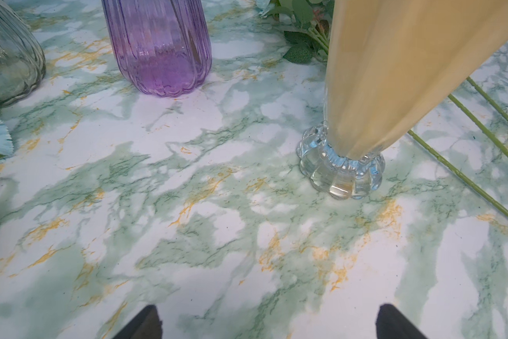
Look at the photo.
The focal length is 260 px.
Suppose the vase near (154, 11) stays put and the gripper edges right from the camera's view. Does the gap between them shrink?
no
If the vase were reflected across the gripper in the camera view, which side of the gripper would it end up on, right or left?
right
